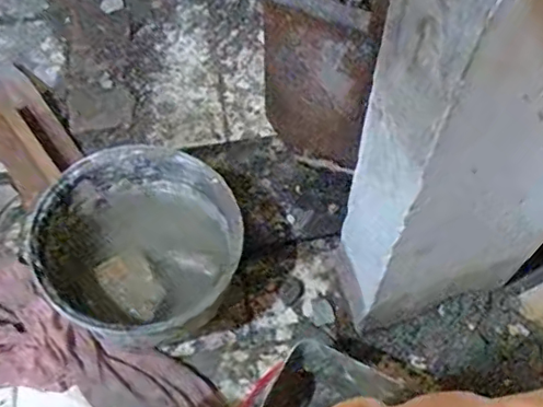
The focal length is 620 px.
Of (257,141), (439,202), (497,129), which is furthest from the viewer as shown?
(257,141)

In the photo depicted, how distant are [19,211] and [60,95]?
232mm

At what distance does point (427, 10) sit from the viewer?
361 millimetres

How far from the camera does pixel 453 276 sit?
2.308ft

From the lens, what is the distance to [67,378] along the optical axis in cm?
78.3

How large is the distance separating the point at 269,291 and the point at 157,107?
1.177 feet

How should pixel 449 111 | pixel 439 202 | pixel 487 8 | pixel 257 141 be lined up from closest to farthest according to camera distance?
pixel 487 8, pixel 449 111, pixel 439 202, pixel 257 141

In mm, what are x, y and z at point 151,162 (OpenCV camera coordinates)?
(-154, -53, 801)

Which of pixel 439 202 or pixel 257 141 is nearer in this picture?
pixel 439 202

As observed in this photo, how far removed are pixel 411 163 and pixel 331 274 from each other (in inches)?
16.94

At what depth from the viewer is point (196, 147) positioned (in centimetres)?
93.3

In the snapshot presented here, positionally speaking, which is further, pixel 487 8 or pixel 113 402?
pixel 113 402

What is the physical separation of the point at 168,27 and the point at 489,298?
2.215 ft

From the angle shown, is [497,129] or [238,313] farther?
[238,313]

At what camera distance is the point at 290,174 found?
92.6 cm

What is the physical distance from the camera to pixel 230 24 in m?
1.056

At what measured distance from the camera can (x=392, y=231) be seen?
53.0 centimetres

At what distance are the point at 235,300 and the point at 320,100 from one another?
0.973ft

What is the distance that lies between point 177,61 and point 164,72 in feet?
0.101

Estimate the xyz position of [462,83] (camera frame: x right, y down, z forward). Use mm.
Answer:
(108, -68, 345)

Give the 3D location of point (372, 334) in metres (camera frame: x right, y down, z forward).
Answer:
(0.133, 0.172, 0.809)

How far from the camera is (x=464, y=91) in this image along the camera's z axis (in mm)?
350

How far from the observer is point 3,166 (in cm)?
93.7
